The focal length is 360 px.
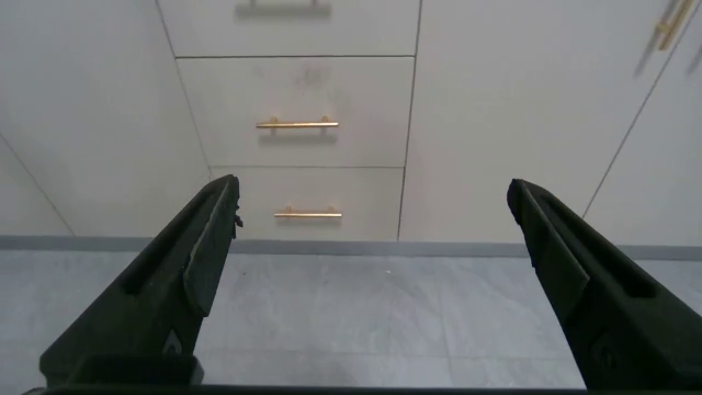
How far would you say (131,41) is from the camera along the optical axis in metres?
0.624

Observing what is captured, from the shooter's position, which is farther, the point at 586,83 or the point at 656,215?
the point at 656,215

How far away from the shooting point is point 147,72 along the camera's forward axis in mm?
663

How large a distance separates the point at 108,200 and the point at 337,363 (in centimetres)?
69.4

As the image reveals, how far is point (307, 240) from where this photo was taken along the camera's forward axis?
100.1 centimetres

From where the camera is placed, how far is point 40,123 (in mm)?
748

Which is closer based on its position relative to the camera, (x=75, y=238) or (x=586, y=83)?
(x=586, y=83)

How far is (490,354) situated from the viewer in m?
0.793

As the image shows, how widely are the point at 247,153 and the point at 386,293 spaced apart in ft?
1.567

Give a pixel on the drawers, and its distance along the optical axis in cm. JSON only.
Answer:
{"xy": [298, 110], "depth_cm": 70.9}

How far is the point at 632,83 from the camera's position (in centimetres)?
68.6

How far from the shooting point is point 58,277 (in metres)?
0.999

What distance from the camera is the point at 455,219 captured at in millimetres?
935

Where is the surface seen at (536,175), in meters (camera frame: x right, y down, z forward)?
(0.438, -0.045, 0.833)

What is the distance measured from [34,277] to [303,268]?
2.510 ft

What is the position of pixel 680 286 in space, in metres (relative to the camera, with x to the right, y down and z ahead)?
(0.846, 0.237, 0.905)

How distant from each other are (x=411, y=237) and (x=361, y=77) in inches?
18.96
